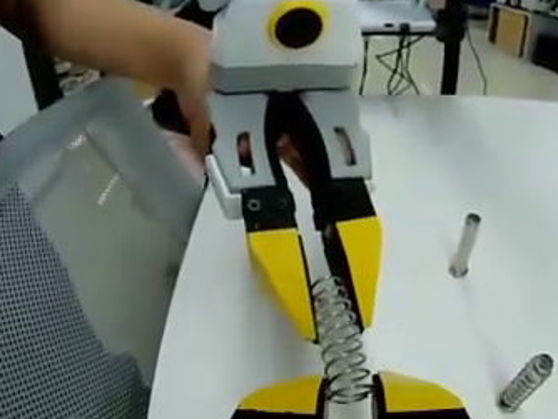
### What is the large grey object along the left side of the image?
It is a chair with a grey mesh surface.

### Is the point at (x=528, y=234) further away from the camera than the point at (x=333, y=381)?
yep

### What's the range from the camera to the bare pin seen at (x=465, y=246), in inches? Digits only.
9.5

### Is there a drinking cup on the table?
No, there is not.

### Compare the depth of the point at (x=147, y=186) and the spring seen at (x=339, y=339). Which is farther?
point at (x=147, y=186)

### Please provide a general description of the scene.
A grey and white gripper with yellow-tipped jaws is positioned above a white table, with a metal coil spring at its tips and two more yellow tips at the bottom edge of the image. To the right, a bare metal pin stands on the table, and another coil spring is visible in the lower right corner. A person's arm, a grey mesh chair and some dark cables are also visible.

